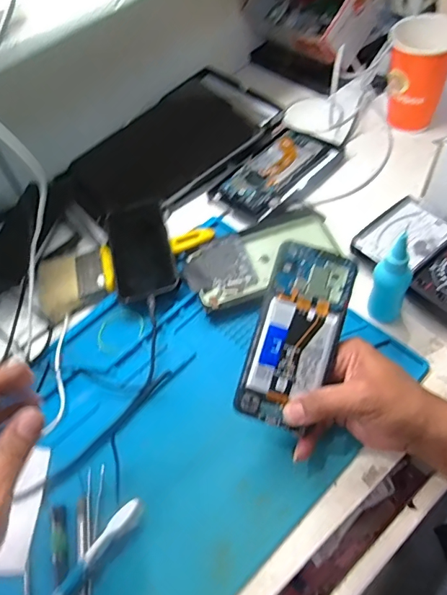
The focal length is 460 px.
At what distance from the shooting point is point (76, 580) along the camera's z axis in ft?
1.252

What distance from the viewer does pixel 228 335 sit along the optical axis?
510 mm

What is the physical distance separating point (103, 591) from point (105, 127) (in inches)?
25.44

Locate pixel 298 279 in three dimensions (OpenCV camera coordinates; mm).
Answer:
(67, -16, 407)

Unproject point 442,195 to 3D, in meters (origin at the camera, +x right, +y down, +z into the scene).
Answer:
(0.255, -0.119, 0.531)

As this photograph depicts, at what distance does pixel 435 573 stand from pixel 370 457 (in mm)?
209

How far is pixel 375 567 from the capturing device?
389 mm

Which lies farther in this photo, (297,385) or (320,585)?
(320,585)

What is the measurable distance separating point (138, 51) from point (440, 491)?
2.454 ft

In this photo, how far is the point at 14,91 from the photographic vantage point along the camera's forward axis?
649 millimetres

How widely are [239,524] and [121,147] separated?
20.98 inches

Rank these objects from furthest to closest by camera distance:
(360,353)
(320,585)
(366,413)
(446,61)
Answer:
(446,61)
(320,585)
(360,353)
(366,413)

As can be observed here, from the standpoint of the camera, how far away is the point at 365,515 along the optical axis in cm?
47.2

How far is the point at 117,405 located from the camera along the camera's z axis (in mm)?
466

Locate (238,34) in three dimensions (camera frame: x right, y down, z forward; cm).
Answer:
(2.5, -45.0, 78.0)

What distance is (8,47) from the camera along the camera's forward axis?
38.0 cm

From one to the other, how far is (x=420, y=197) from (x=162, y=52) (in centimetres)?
48.8

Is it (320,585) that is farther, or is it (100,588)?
(320,585)

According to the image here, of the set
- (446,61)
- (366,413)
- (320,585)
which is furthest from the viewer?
(446,61)

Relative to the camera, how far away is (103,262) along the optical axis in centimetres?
56.3

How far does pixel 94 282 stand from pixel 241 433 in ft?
0.838

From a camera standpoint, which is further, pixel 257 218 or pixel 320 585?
pixel 257 218

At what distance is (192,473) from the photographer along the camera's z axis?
0.427 m
